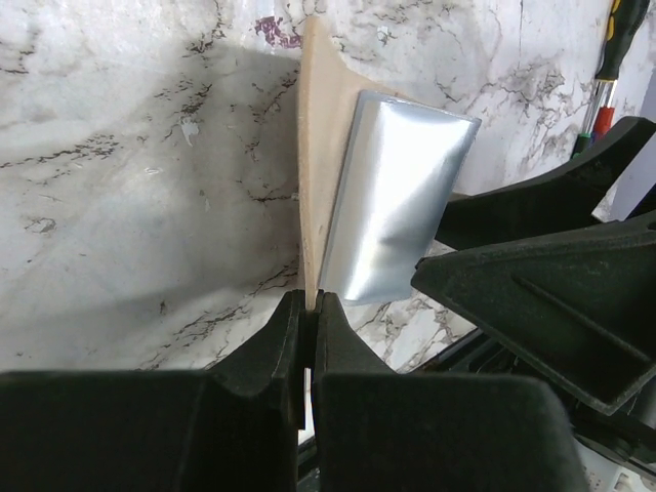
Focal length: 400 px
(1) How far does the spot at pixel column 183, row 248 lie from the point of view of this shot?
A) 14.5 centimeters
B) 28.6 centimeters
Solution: A
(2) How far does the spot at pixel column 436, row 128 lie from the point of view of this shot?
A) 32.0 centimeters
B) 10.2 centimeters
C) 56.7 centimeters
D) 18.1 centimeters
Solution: D
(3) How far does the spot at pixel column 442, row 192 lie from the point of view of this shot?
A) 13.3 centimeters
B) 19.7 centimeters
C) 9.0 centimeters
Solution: B
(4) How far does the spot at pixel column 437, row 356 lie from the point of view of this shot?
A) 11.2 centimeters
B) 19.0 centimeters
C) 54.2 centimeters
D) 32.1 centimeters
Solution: D
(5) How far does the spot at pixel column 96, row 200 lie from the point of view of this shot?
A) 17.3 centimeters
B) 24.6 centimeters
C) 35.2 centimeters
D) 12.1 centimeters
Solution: D
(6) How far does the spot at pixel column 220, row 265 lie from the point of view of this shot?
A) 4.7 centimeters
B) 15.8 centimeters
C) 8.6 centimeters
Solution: B
